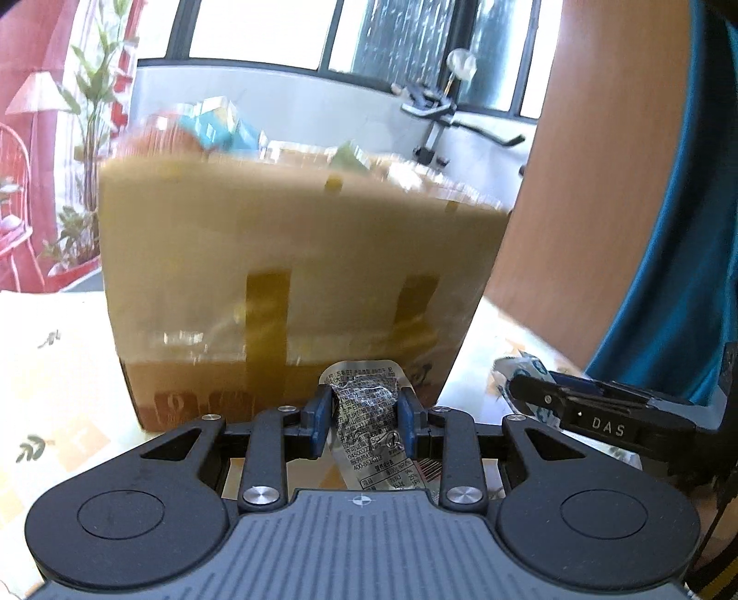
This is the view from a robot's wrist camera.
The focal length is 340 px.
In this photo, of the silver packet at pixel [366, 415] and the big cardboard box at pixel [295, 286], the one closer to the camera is the silver packet.
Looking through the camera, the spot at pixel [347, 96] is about 57.7 inches away.
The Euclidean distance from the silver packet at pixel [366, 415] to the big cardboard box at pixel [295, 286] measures 4.6 inches.
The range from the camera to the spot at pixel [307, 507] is 2.2 inches.
